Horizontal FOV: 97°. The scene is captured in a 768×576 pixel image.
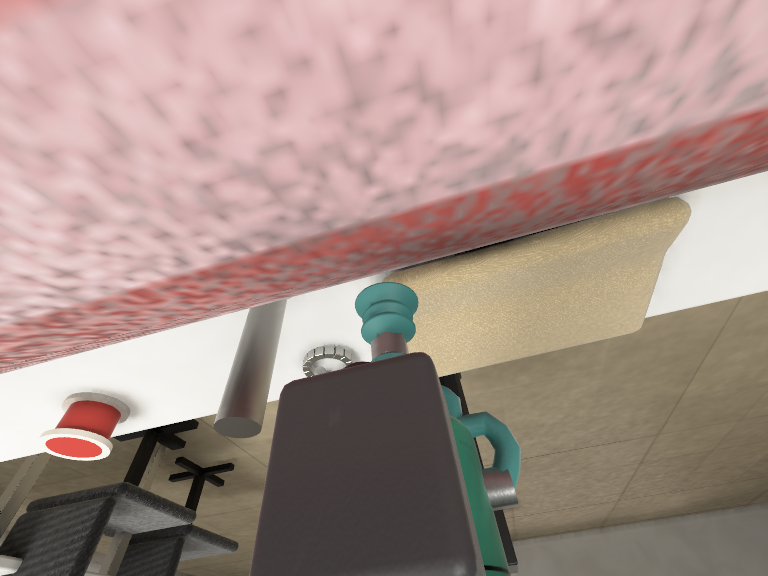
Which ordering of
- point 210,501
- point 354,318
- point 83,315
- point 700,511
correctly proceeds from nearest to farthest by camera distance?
point 83,315
point 354,318
point 210,501
point 700,511

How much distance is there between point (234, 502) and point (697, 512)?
5.81m

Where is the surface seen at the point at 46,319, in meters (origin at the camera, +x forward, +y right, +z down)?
(0.082, -0.081, 0.008)

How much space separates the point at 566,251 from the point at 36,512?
7.446 ft

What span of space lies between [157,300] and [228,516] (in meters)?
4.19

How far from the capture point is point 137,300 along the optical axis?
0.08 m

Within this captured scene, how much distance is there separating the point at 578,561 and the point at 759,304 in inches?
183.33

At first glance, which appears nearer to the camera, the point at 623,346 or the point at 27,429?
the point at 27,429

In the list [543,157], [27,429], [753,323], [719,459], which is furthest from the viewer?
[719,459]

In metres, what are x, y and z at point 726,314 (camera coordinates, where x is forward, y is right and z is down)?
(1.770, 1.767, 0.137)

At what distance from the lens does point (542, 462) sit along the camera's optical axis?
9.735 feet

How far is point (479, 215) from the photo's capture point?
0.08 m

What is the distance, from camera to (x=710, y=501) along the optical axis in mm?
4235

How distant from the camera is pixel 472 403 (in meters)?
2.20

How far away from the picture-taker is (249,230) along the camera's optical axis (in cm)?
6.5

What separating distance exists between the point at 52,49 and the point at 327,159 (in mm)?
32

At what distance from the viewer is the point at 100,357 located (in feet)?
1.56

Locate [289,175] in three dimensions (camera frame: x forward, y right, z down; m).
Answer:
(0.055, -0.015, -0.018)

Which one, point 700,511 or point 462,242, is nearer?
point 462,242

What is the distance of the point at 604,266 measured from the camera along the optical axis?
37.7 centimetres

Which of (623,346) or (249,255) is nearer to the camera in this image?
(249,255)

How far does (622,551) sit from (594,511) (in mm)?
1082

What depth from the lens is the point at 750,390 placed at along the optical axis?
235.0 centimetres
